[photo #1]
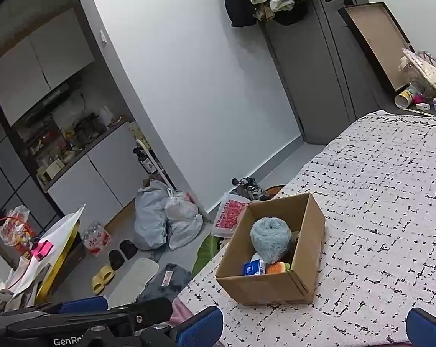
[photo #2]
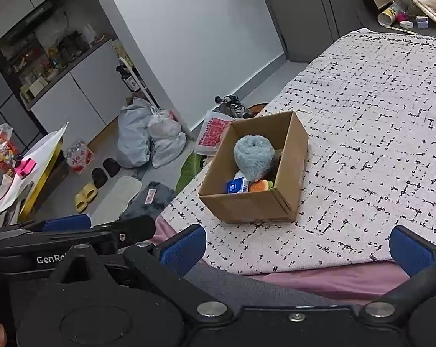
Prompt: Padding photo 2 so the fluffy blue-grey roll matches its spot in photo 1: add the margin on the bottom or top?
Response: top

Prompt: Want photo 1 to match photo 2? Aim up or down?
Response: down

